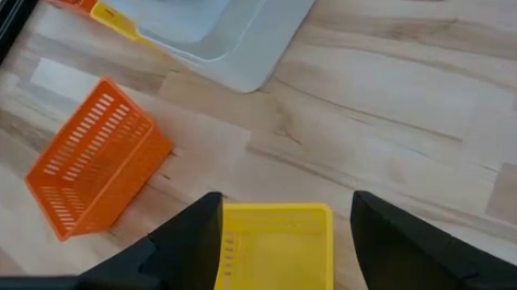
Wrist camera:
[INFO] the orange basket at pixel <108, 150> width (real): 162 mm
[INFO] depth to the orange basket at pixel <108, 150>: 452 mm
